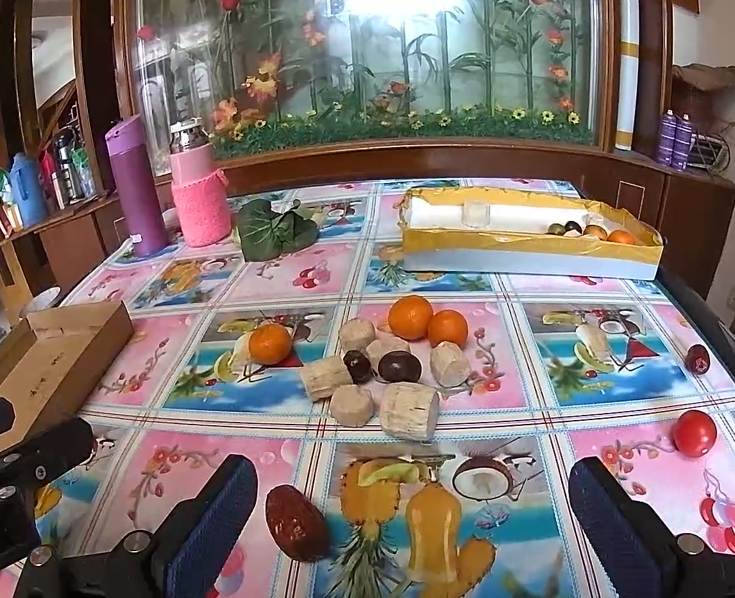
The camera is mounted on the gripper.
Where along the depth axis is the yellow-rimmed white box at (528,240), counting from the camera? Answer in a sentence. Measured from the camera, the yellow-rimmed white box at (528,240) is 35.7 centimeters away.
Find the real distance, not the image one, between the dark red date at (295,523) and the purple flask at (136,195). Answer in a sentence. The purple flask at (136,195) lies at a distance from the dark red date at (295,523) of about 55.6 centimeters.
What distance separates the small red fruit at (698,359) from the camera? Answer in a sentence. The small red fruit at (698,359) has a depth from the camera of 22.4 centimeters.
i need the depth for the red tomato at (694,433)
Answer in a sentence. From the lens, the red tomato at (694,433) is about 16.6 centimeters away.
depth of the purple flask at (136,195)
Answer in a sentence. Seen from the camera, the purple flask at (136,195) lies at a depth of 52.3 centimeters.
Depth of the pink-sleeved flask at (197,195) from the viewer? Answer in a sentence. Measured from the camera, the pink-sleeved flask at (197,195) is 51.1 centimeters away.
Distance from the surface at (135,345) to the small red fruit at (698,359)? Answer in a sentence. A string stretched from the small red fruit at (698,359) to the surface at (135,345) would measure 50.7 centimeters.
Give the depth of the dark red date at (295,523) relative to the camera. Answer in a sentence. Measured from the camera, the dark red date at (295,523) is 15.9 centimeters away.
